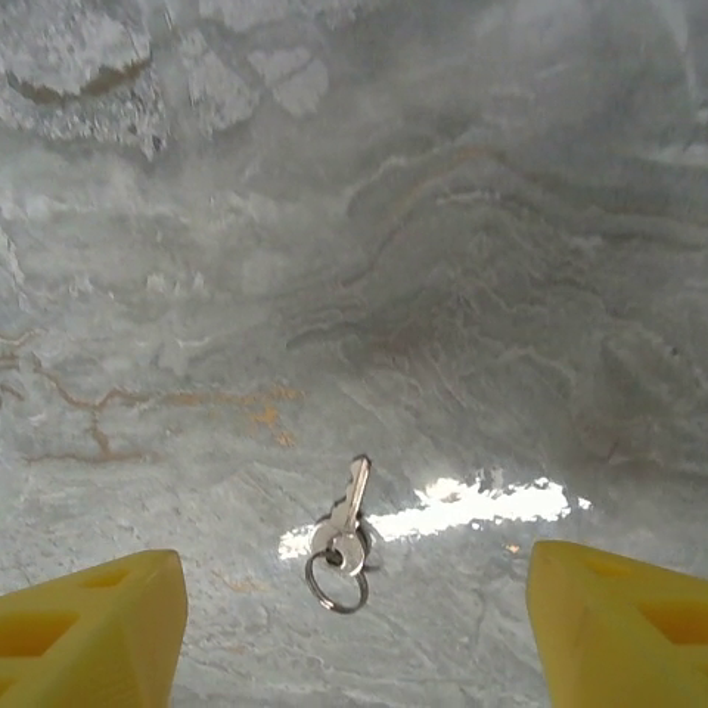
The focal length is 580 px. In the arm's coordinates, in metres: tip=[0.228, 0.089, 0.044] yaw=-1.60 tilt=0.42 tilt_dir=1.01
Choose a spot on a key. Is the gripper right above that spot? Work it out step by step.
Key: pixel (345, 519)
Spot straight below the gripper: (411, 484)
Error right in the image ≈ -0.016 m
Error up in the image ≈ -0.010 m
Image right, in the arm's axes = (cos(yaw), sin(yaw)) = (cos(-1.60), sin(-1.60)) = (-0.029, -1.000)
Image up, in the arm's axes = (-sin(yaw), cos(yaw)) = (1.000, -0.029)
Move = error right × image right + error up × image up = -0.016 × (-0.029, -1.000) + (-0.010) × (1.000, -0.029) = (-0.010, 0.016) m
Goal = tip + move = (0.228, 0.089) + (-0.010, 0.016) = (0.218, 0.105) m
Length of the move = √((-0.010)² + 0.016²) = 0.019 m
Lined up (within 0.02 m)? 0.019 < 0.02, so yes
